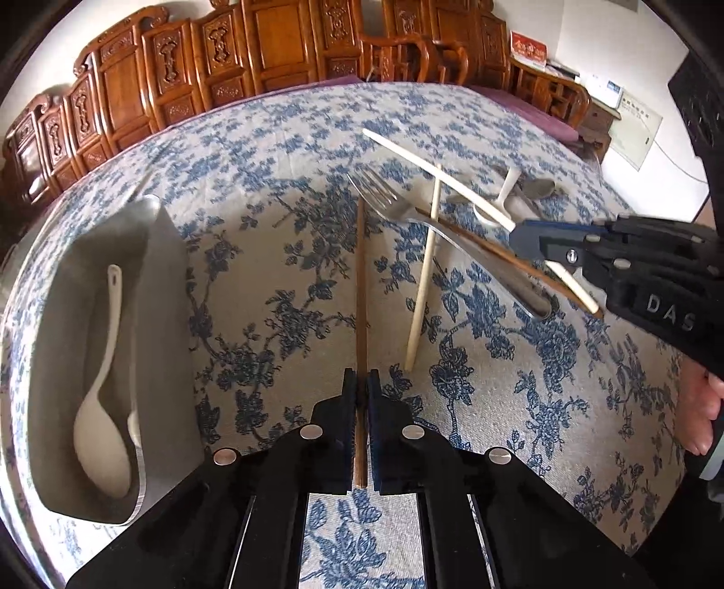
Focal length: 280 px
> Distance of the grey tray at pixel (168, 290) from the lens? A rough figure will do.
0.14 m from the camera.
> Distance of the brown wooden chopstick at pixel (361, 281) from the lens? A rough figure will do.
0.17 m from the camera.
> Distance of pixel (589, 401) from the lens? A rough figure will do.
0.13 m from the camera.
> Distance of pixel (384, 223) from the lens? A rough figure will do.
0.20 m from the camera.
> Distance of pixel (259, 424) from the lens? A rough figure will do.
0.13 m from the camera.
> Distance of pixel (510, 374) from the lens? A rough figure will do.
0.14 m from the camera.
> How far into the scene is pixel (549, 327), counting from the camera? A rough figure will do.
I'd say 0.15 m.
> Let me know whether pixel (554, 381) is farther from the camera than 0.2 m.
no
